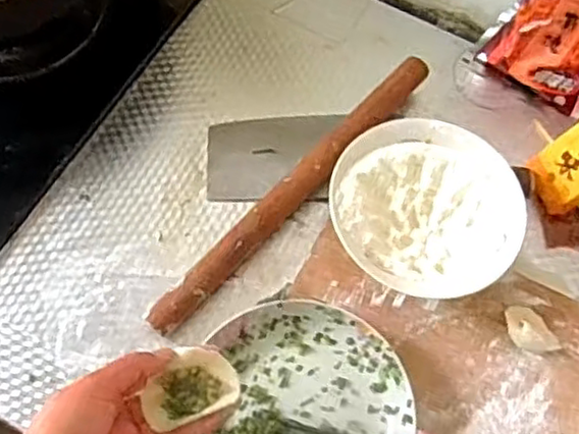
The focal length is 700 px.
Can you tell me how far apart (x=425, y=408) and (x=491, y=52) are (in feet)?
1.280

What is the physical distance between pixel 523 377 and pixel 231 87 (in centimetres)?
41.0

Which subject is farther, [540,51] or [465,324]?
[540,51]

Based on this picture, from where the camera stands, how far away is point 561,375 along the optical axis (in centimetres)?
62.6

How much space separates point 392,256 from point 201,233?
189 mm

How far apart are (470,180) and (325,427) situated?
26.1 centimetres

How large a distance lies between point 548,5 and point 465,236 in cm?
25.2

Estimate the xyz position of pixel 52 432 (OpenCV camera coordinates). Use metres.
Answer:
(-0.137, 0.124, 0.401)

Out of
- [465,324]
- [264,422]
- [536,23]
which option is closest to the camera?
[264,422]

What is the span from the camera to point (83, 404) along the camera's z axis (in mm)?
418

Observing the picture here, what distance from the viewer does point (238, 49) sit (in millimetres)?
775

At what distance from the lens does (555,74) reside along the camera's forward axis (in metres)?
0.744

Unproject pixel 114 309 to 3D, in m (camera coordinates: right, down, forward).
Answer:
(-0.163, 0.086, 0.651)

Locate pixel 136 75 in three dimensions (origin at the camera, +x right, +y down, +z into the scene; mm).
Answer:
(-164, -150, 746)

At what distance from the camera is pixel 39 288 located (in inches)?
25.91

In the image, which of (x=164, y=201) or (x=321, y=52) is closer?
(x=164, y=201)

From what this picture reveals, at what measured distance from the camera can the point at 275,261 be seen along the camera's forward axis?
2.232 ft

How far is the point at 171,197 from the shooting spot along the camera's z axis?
698 millimetres

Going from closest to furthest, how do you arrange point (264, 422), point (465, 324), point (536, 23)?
point (264, 422) → point (465, 324) → point (536, 23)

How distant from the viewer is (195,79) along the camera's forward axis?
754 mm

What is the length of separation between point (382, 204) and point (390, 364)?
14.5 centimetres

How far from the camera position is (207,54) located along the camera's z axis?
0.768 meters

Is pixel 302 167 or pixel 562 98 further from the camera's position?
pixel 562 98
